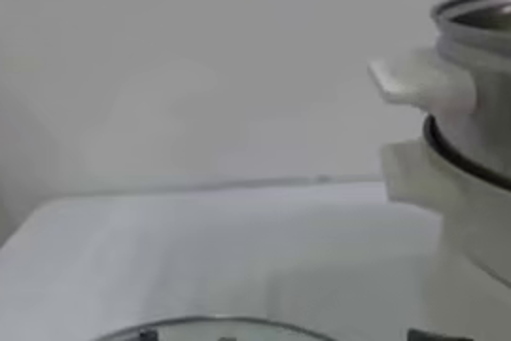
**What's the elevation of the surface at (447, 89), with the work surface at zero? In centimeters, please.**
Approximately 18.9 cm

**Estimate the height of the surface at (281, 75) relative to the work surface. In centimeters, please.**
Approximately 12.3 cm

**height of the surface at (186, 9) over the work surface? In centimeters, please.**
Approximately 20.0 cm

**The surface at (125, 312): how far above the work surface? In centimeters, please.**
Approximately 0.0 cm

